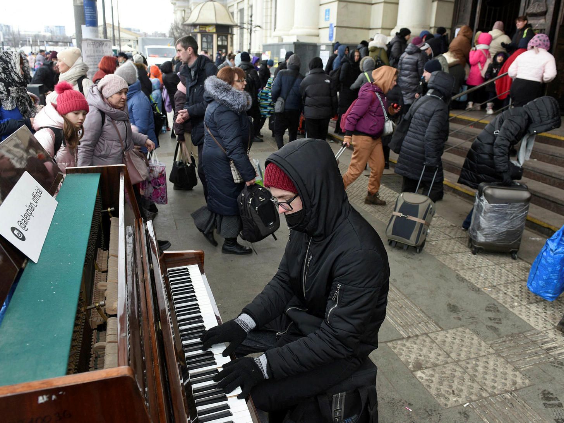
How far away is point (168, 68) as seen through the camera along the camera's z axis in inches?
382

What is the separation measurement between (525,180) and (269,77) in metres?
6.67

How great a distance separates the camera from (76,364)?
1.58 m

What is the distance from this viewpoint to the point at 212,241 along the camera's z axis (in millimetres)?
5186

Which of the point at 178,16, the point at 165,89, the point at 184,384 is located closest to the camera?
the point at 184,384

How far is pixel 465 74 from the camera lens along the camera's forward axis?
944 cm

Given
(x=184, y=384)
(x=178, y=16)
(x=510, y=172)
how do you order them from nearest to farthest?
(x=184, y=384)
(x=510, y=172)
(x=178, y=16)

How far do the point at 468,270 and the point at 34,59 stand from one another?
22.2 meters

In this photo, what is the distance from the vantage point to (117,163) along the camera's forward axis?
4.36 meters

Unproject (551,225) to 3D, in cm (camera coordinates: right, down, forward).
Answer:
(339, 17, 568)

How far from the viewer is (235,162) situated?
4.50m

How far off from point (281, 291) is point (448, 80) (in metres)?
3.98

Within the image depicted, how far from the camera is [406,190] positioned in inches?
234

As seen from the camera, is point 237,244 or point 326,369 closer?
point 326,369

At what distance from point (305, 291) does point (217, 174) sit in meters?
2.69

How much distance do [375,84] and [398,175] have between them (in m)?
2.59

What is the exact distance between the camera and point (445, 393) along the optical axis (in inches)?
119

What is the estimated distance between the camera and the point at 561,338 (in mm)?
3676

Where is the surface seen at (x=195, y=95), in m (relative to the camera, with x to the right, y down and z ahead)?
(-1.17, -1.56, 5.98)

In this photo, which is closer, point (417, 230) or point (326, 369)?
point (326, 369)

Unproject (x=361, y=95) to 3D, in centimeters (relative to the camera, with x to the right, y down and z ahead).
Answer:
(108, -158, 607)

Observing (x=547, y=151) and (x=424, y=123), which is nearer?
(x=424, y=123)

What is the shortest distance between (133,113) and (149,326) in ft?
16.2
